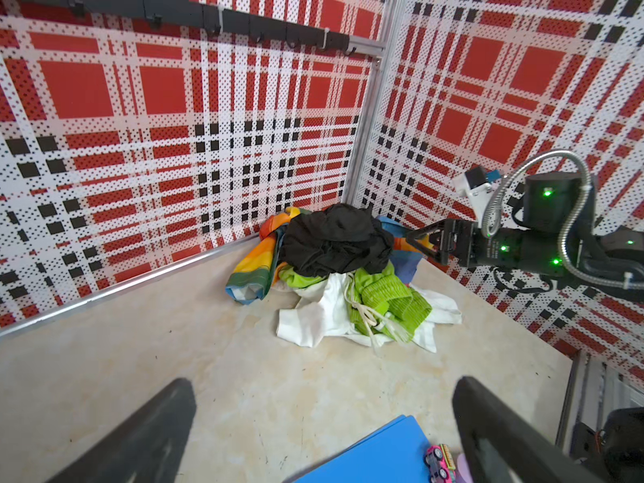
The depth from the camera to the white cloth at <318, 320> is 0.502m.
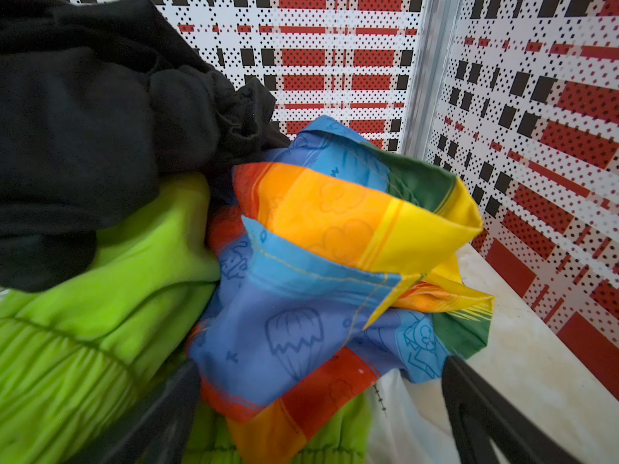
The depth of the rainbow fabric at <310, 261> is 0.083m.
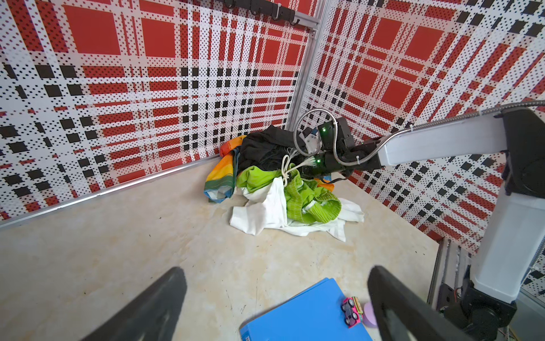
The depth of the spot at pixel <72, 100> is 0.397m.
